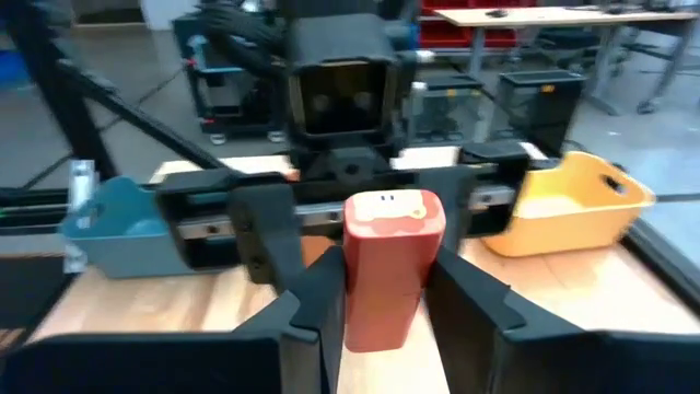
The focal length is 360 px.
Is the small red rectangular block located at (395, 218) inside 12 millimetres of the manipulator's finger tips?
No
